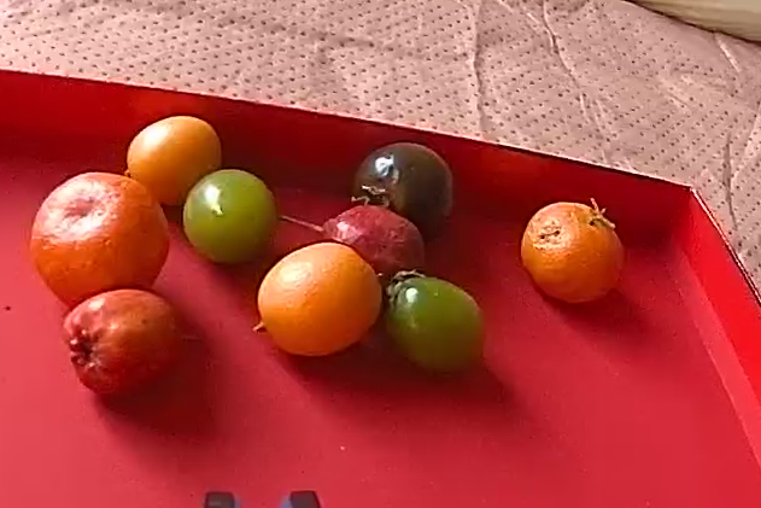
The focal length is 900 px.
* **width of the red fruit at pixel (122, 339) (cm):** 3.0
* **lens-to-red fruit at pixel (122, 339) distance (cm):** 23.4
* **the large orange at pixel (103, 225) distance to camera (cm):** 25.1
